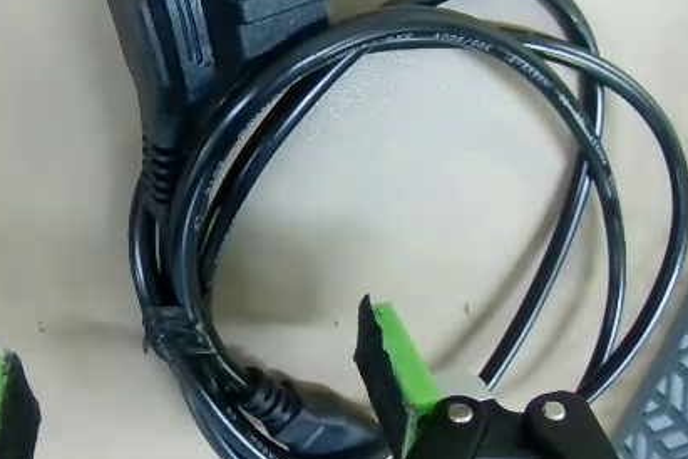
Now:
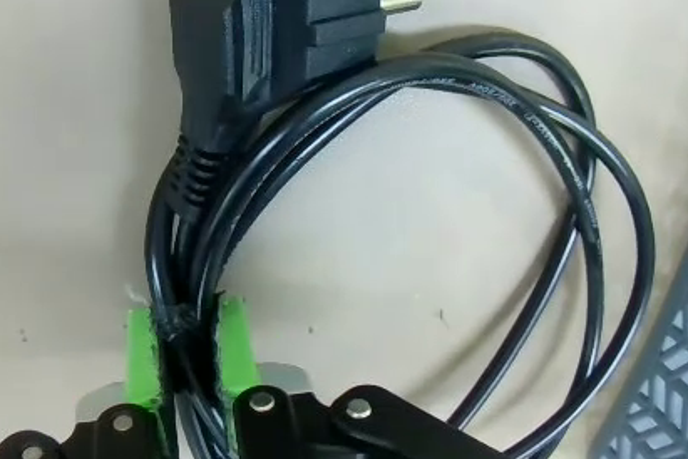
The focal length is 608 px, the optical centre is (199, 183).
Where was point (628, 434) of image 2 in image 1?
[644, 432]
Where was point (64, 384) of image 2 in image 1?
[77, 376]
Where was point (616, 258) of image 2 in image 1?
[639, 254]
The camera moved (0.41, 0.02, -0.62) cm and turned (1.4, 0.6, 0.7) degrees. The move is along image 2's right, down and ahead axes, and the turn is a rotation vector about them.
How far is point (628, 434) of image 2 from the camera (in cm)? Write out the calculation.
In image 1: (644, 432)
Lens distortion: too large to triangulate
Estimated depth ≈ 19.9 cm
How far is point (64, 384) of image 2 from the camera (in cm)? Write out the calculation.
In image 1: (77, 376)
Lens distortion: too large to triangulate
Estimated depth ≈ 17.0 cm
